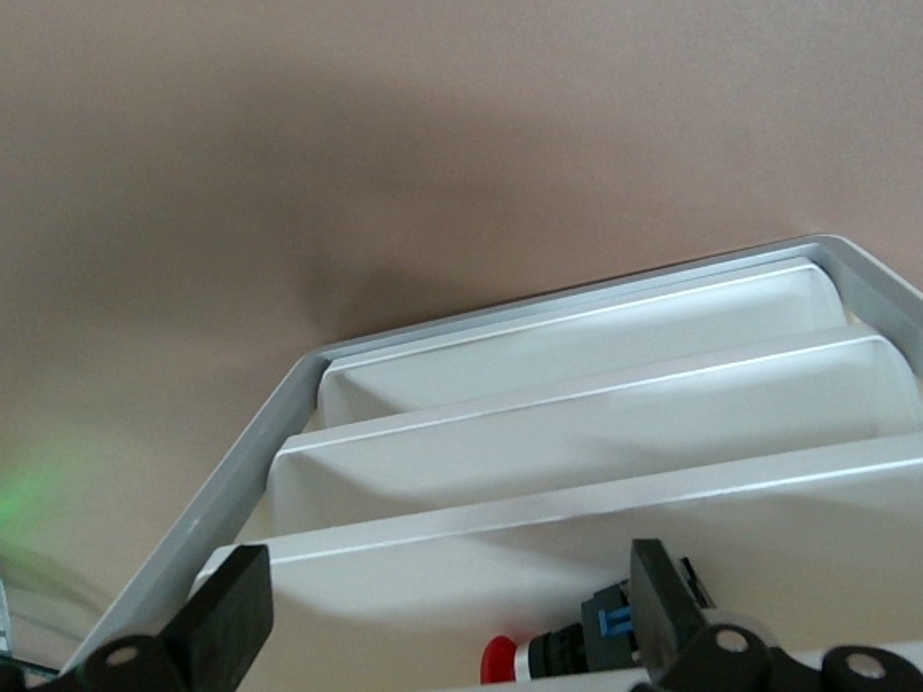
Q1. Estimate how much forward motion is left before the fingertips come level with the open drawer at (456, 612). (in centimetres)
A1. 4 centimeters.

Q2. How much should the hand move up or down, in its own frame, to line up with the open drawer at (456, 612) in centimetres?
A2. Down by 4 centimeters.

